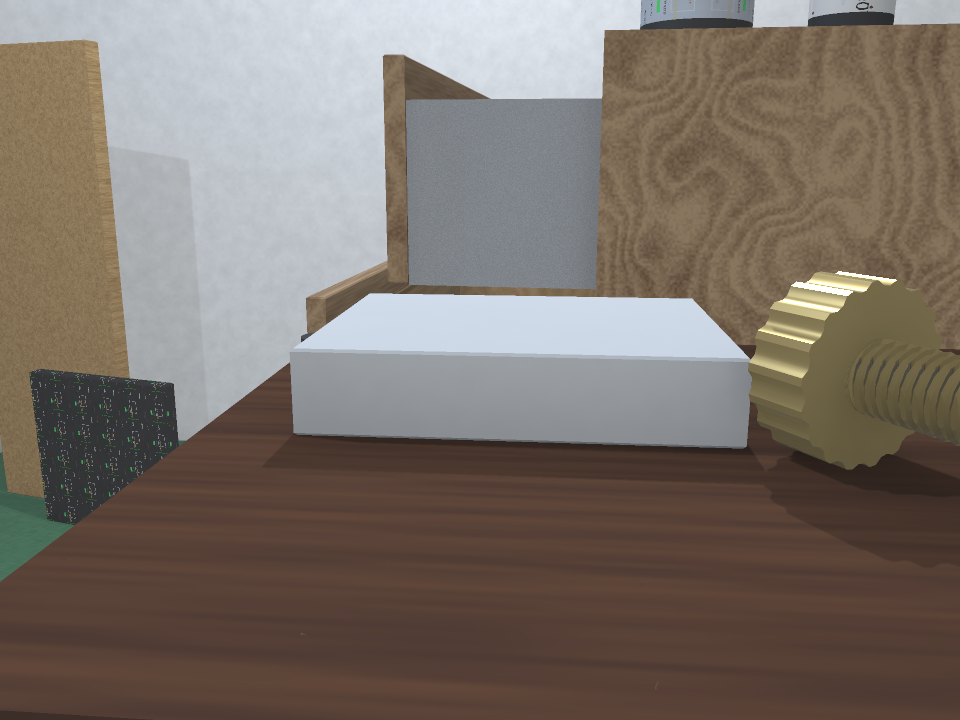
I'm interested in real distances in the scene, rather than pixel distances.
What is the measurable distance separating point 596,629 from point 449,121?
374 mm

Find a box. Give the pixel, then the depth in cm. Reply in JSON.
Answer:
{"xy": [523, 372], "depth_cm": 22.9}

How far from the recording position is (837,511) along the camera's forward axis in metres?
0.188

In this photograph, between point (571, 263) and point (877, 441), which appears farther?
point (571, 263)

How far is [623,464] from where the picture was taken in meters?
0.217

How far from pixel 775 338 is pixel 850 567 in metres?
0.064

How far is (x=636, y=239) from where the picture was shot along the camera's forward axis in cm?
45.7

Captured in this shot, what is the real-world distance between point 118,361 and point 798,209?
2801mm

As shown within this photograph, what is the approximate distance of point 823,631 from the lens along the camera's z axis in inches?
5.53

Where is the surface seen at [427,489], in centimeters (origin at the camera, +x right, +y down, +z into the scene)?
(-1.2, 3.1, 20.0)

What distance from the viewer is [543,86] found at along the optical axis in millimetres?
3410

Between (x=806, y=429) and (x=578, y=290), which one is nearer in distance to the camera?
(x=806, y=429)

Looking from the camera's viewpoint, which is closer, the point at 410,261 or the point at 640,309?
the point at 640,309

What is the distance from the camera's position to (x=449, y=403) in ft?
0.763

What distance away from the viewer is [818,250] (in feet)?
1.458

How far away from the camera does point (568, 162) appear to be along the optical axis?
46.4 cm

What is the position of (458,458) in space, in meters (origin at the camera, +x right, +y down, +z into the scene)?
(-0.006, 0.026, 0.221)

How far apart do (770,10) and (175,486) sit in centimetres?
363.9
